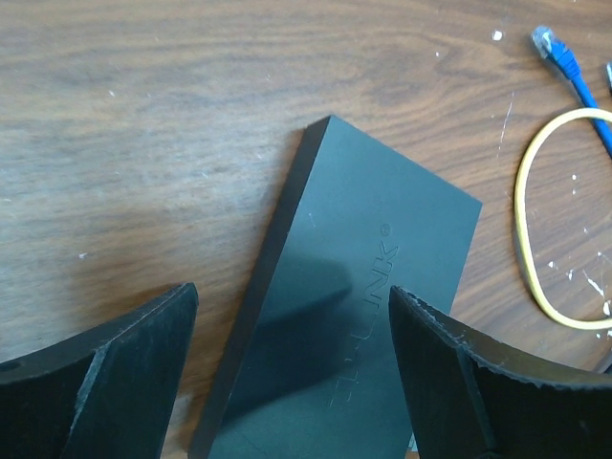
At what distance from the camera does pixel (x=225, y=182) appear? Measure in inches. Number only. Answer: 6.4
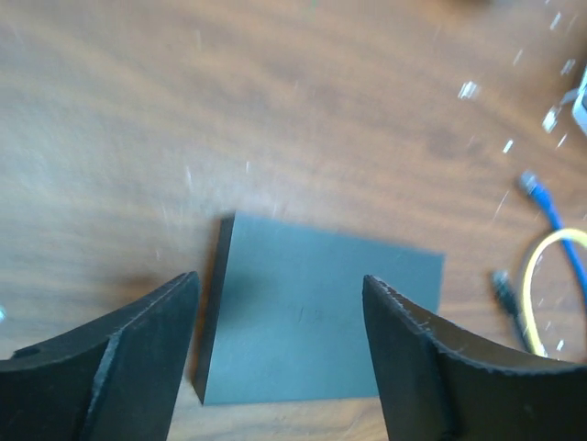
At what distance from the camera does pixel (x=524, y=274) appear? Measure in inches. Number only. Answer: 13.5
